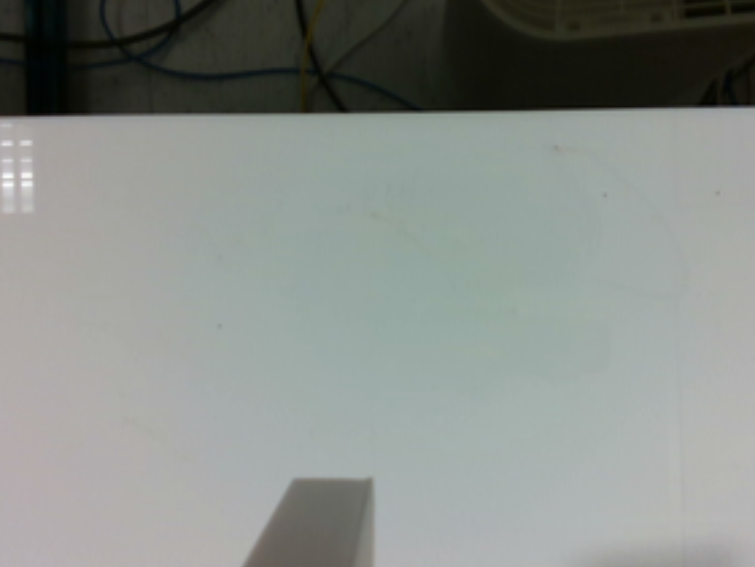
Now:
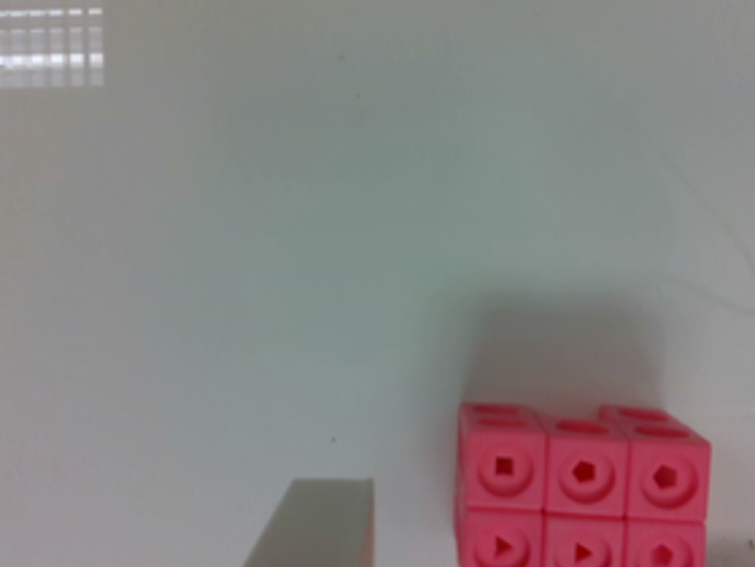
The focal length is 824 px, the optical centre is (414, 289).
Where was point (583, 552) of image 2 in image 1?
out of view
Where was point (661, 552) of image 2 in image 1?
out of view
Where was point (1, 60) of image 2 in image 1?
out of view
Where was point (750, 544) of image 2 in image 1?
out of view
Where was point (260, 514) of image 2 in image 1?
out of view
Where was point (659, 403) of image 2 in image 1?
out of view
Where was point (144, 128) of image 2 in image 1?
out of view
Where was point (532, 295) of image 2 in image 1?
out of view
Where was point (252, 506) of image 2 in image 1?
out of view
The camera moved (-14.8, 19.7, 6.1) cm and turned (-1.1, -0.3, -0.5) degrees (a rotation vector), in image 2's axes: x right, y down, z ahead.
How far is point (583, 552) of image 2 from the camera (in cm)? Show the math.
Same point in image 1: out of view, so can't triangulate
Estimated depth ~ 20.6 cm
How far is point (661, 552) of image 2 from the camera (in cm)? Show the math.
Same point in image 1: out of view, so can't triangulate
Estimated depth ~ 20.7 cm
